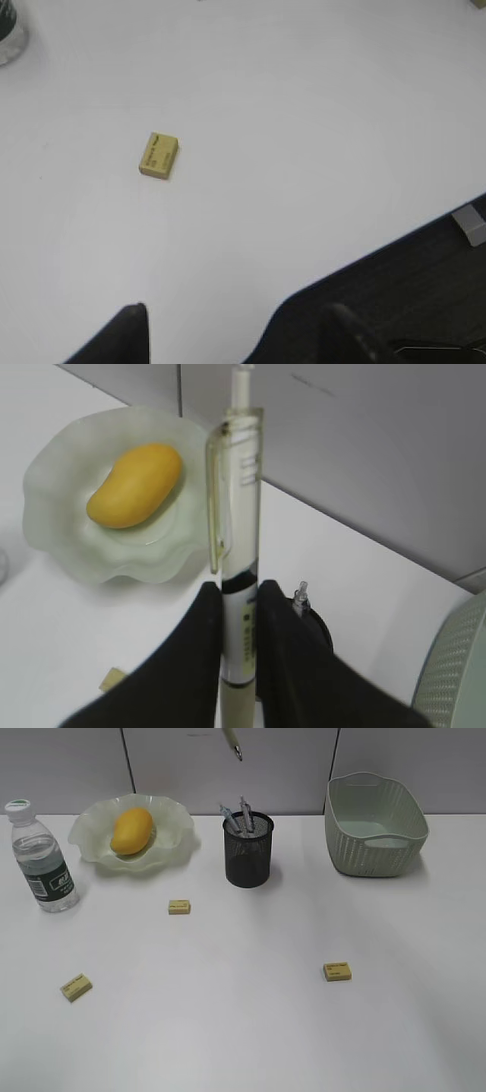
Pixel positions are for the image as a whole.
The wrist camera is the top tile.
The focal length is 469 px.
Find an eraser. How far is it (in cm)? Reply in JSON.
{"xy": [158, 155], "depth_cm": 35.2}
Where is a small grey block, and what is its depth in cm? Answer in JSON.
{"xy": [470, 224], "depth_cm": 103.6}
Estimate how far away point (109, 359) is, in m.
0.09
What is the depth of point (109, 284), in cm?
32.3
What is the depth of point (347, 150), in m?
0.37
